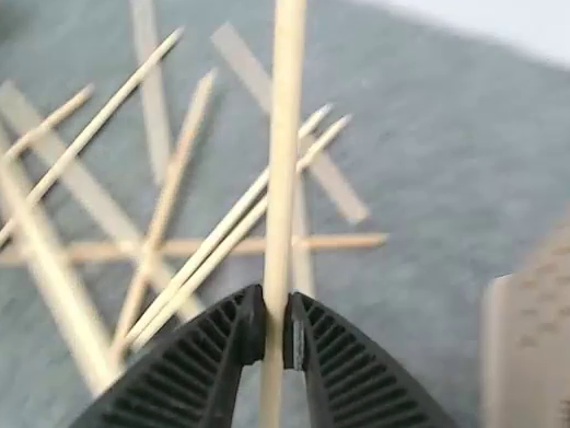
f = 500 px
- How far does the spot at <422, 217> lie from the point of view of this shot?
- 28.4cm
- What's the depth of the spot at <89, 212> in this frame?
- 26.5cm
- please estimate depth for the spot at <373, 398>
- 9.0cm
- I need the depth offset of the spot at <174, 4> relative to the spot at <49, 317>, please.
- 15.4cm
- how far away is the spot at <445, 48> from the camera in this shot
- 38.5cm
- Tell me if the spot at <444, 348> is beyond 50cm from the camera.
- no
